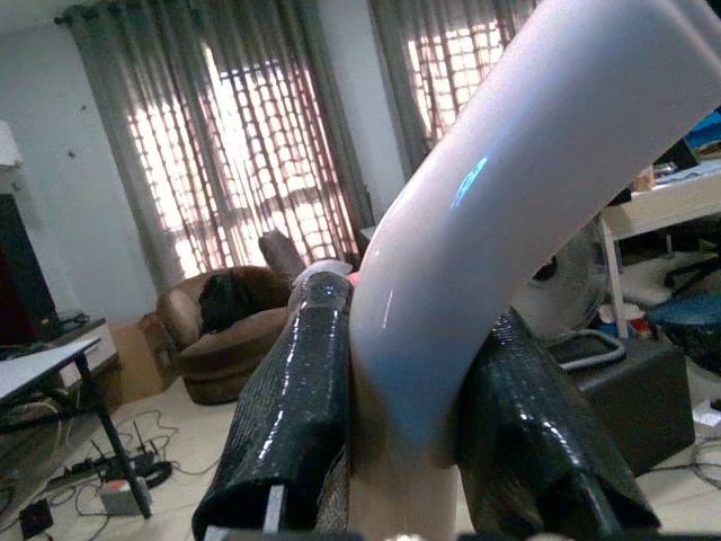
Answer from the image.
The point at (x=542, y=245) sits 6.3cm from the camera.
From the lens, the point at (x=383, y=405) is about 6.8cm away.
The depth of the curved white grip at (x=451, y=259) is 6.1cm.
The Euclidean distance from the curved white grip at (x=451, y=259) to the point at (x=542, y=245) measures 1.3cm.
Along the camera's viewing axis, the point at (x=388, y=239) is 6.8cm out.
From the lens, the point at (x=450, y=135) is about 6.7cm away.
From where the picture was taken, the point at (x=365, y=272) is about 7.1cm away.
